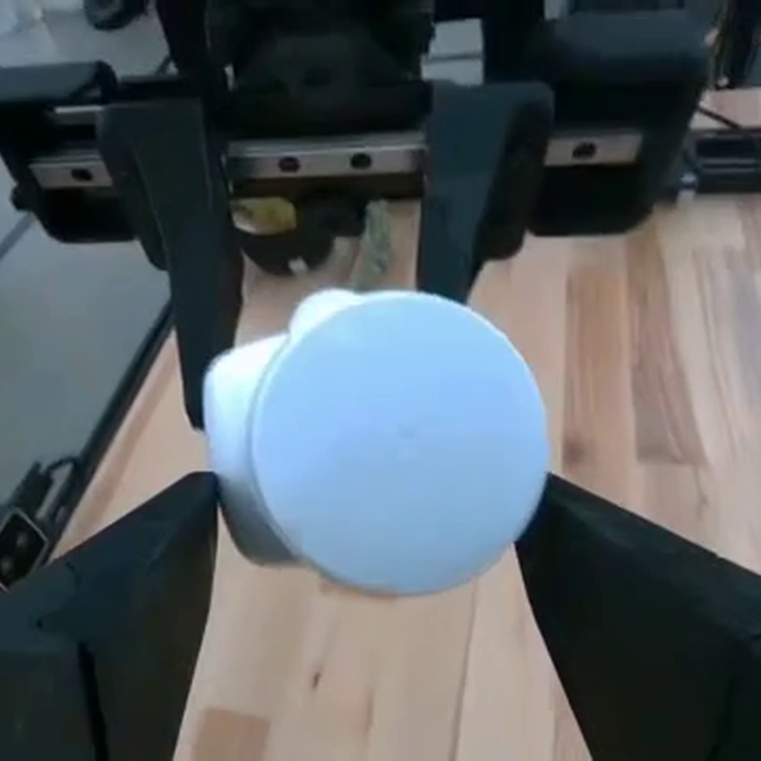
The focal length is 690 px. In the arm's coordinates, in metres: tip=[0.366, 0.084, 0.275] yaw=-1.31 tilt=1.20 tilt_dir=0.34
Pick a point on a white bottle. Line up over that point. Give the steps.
White bottle: pixel (375, 415)
Where the gripper would land: (376, 505)
Offset right in the picture: about 0.004 m
Offset up in the picture: about -0.006 m (measured in the arm's xy plane; from this camera angle, the point appears above the landing spot)
Picture right, in the arm's axes = (cos(yaw), sin(yaw)) = (cos(-1.31), sin(-1.31)) = (0.258, -0.966)
Picture up, in the arm's axes = (-sin(yaw), cos(yaw)) = (0.966, 0.258)
Move = offset right * picture right + offset up * picture up = 0.004 * (0.258, -0.966) + (-0.006) * (0.966, 0.258) = (-0.005, -0.005) m
New position = tip + move = (0.366, 0.084) + (-0.005, -0.005) = (0.361, 0.079) m
Distance to move = sqrt((-0.005)^2 + (-0.005)^2) = 0.007 m
Lined up before the move (within 0.02 m)? 0.007 < 0.02, so yes
